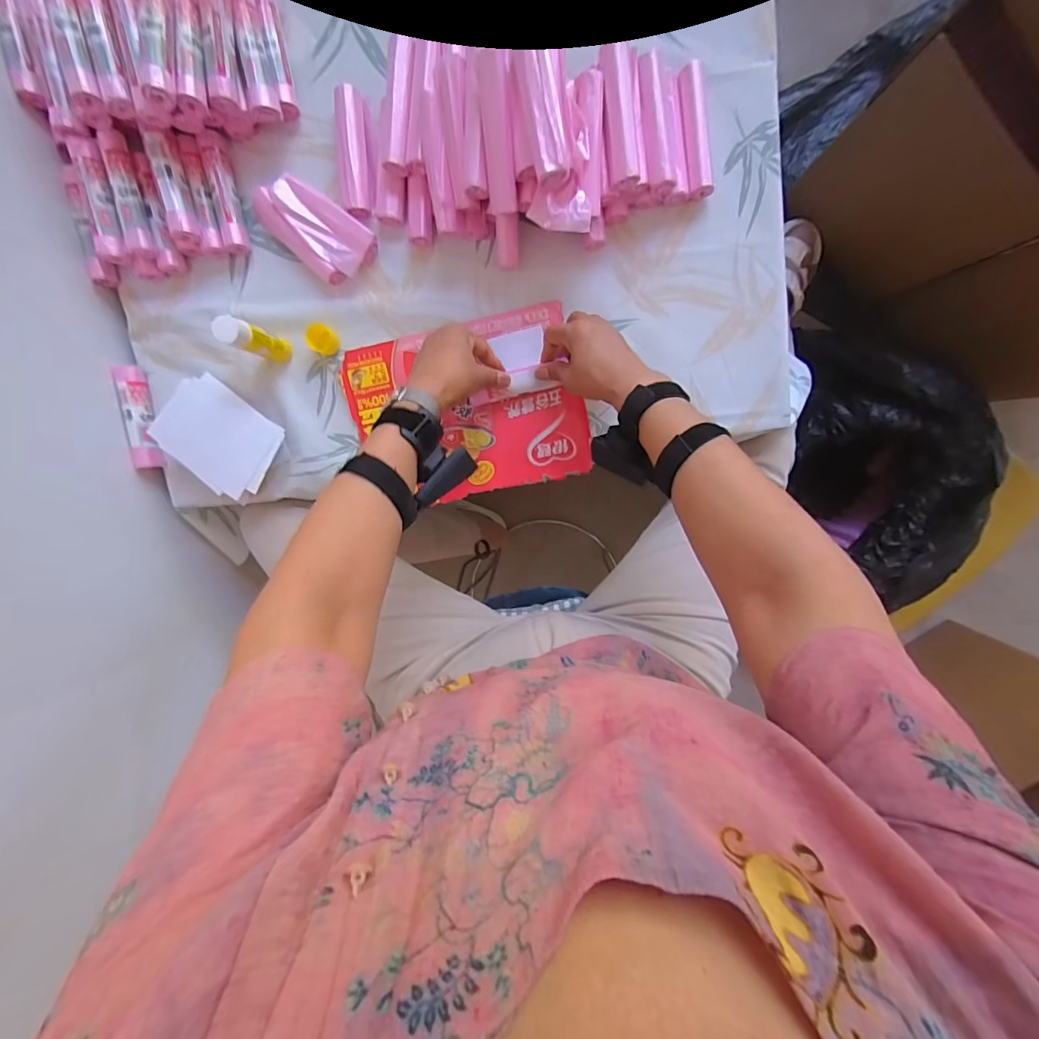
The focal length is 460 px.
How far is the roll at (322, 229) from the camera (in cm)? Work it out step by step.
Edges: (259, 187), (357, 273)
Actual size ≈ 14.9 cm
Apparent size = √((357 - 259)² + (273 - 187)²) = 130 px
Distance from the camera = focal length × actual size / apparent size = 460 × 14.9 / 130 = 52.7 cm
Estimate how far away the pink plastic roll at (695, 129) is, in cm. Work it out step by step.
Edges: (688, 63), (702, 197)
Actual size ≈ 14.6 cm
Apparent size = √((702 - 688)² + (197 - 63)²) = 135 px
Distance from the camera = focal length × actual size / apparent size = 460 × 14.6 / 135 = 49.7 cm
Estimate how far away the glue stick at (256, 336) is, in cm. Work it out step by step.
Edges: (211, 323), (292, 354)
Actual size ≈ 9.6 cm
Apparent size = √((292 - 211)² + (354 - 323)²) = 87 px
Distance from the camera = focal length × actual size / apparent size = 460 × 9.6 / 87 = 50.8 cm
